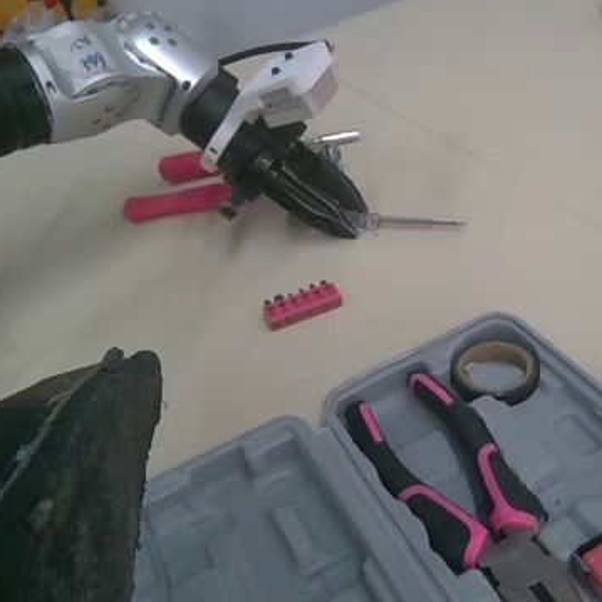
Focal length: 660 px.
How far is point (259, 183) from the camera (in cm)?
44.2
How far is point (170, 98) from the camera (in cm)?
42.7
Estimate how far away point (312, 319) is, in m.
0.41
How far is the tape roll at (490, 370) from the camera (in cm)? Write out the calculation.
Actual size ≈ 4.3 cm
Endpoints: (453, 367), (538, 376)
Size in the image = sqrt((538 - 453)^2 + (376 - 367)^2) = 85 px
Distance = focal length * actual size / size in the image = 660 * 4.3 / 85 = 33.4 cm
